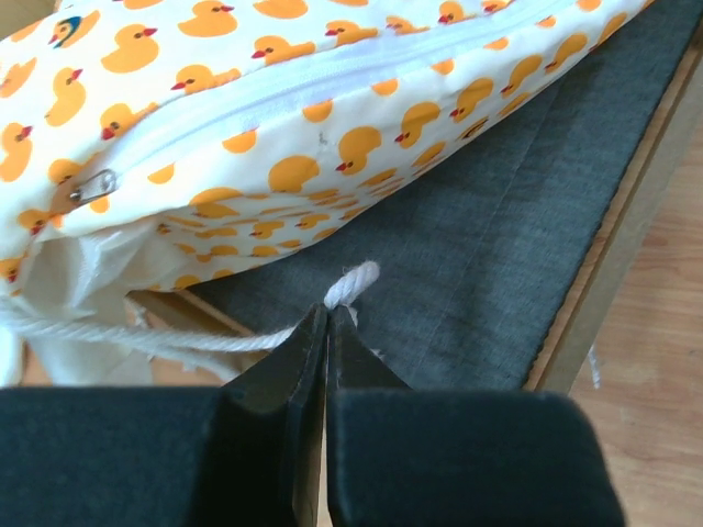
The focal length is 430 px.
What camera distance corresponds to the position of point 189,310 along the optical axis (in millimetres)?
276

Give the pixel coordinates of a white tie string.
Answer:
(354,280)

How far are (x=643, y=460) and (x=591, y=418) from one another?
0.031 m

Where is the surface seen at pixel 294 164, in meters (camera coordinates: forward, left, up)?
(0.125, 0.016, 0.028)

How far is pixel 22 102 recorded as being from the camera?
132 mm

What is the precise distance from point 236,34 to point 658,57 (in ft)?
0.708

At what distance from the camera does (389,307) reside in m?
0.240

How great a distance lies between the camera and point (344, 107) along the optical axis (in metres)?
0.120

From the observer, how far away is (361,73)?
12.1 cm

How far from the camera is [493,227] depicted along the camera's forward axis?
0.746ft

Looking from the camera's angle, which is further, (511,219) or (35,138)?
(511,219)

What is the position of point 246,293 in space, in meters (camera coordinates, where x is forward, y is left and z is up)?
(0.278, 0.066, -0.021)

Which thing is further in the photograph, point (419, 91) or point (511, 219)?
point (511, 219)

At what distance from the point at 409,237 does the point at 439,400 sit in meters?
0.220

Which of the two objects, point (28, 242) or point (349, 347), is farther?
point (28, 242)

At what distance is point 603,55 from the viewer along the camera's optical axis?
0.741 ft

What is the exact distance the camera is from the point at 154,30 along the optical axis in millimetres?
123
